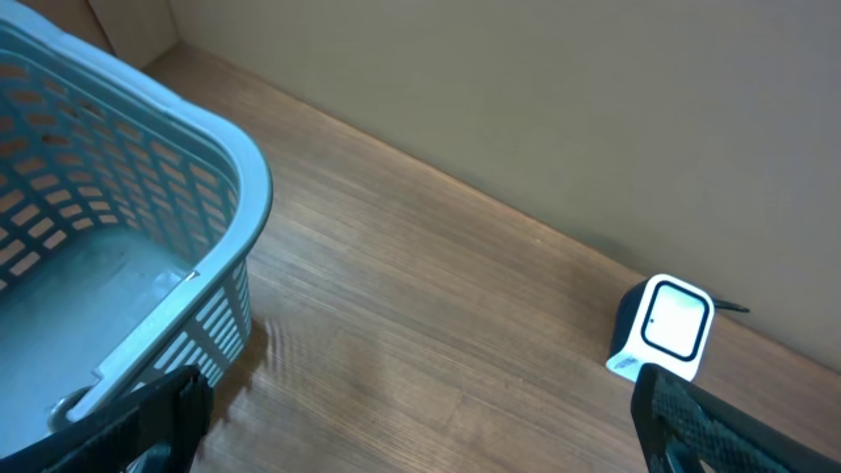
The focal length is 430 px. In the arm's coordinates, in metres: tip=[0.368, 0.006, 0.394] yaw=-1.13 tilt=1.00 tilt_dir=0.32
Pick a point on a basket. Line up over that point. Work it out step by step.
Basket: pixel (136, 179)
Spot straight below the gripper: (344, 466)
Gap right in the image: about -0.214 m
Gap up in the image: about 0.218 m
Image right, in the arm's axes = (cos(yaw), sin(yaw)) = (cos(-1.13), sin(-1.13)) = (0.427, -0.904)
Image up, in the arm's axes = (-sin(yaw), cos(yaw)) = (0.904, 0.427)
Move = gap right * image right + gap up * image up = -0.214 * (0.427, -0.904) + 0.218 * (0.904, 0.427) = (0.106, 0.287) m
Target = tip + move = (0.368, 0.006) + (0.106, 0.287) = (0.474, 0.293) m
Distance to move = sqrt(0.106^2 + 0.287^2) = 0.306 m
Already lined up (within 0.02 m)? 0.306 >= 0.02, so no
